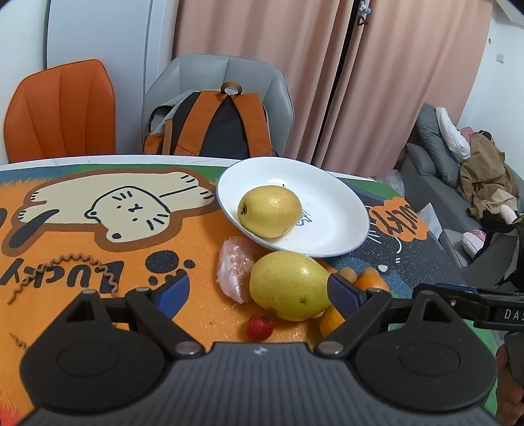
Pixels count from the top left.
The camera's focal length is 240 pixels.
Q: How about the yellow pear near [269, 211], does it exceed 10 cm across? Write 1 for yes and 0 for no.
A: 0
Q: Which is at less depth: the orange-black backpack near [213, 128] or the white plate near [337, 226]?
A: white plate
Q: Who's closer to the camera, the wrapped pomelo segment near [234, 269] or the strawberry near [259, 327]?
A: strawberry
